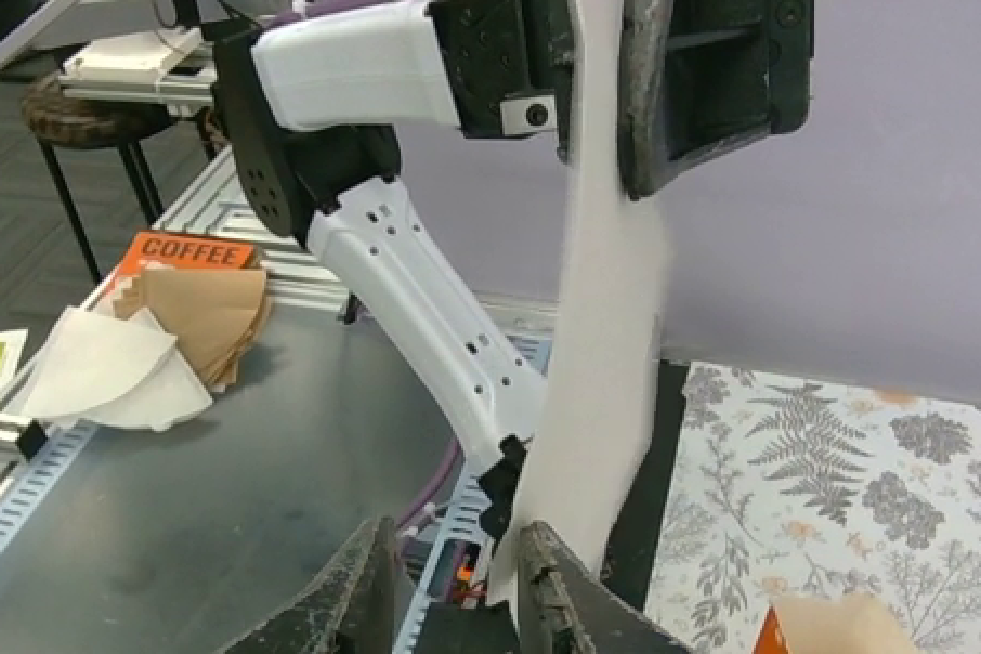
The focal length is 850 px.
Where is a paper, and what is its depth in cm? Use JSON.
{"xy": [96, 356], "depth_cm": 75.7}
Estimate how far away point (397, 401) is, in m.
0.76
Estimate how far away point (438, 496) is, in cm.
68.8
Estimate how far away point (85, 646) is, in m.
0.61
